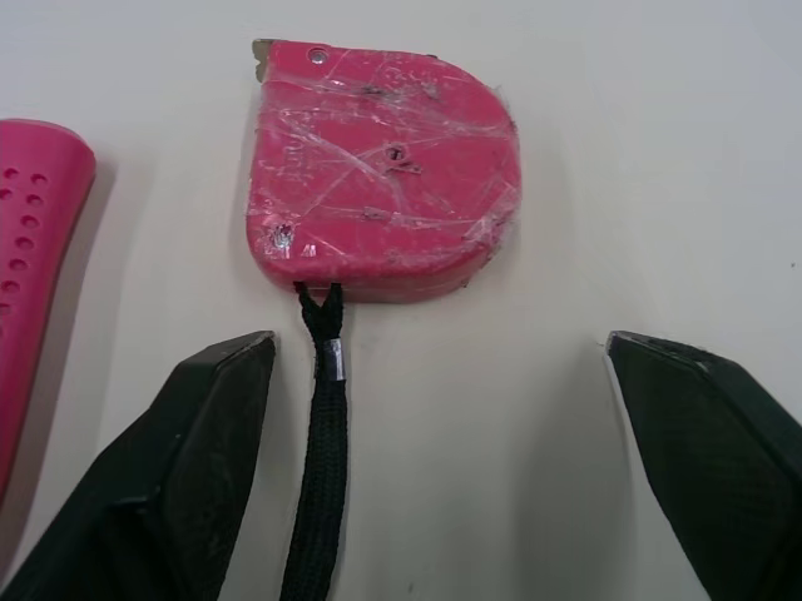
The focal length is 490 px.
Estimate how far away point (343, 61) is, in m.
0.114
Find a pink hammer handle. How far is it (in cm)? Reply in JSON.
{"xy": [39, 251], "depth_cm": 9.5}
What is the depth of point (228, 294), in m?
0.108
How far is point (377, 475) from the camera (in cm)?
9.3
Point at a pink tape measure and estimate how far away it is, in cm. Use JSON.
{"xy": [382, 169], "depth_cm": 10.4}
